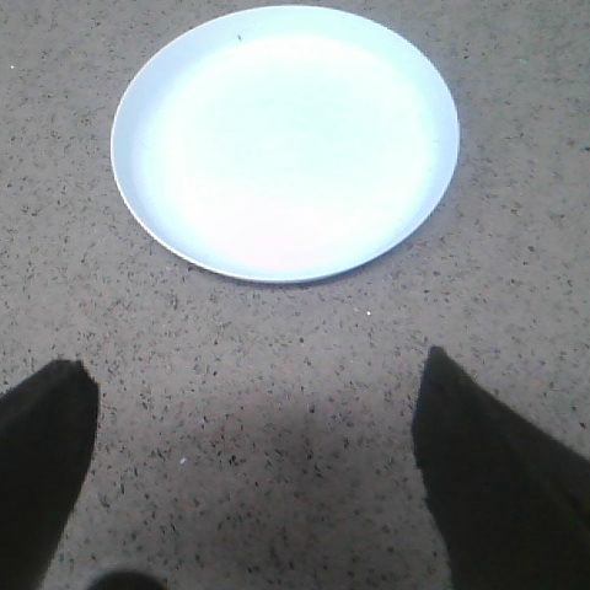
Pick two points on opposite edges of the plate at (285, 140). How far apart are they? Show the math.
Physical size: about 18.4 cm
Edges: (111, 144), (457, 144)
Apparent size = 457 - 111 = 346 px
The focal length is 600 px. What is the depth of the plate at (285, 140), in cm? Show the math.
Distance from the camera = focal length * physical size / apparent size = 600 * 18.4 / 346 = 31.9 cm
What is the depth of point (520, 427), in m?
0.087
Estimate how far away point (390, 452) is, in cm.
25.9
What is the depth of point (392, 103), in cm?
34.7
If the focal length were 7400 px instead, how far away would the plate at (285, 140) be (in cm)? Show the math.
Distance from the camera = focal length * physical size / apparent size = 7400 * 18.4 / 346 = 393.5 cm
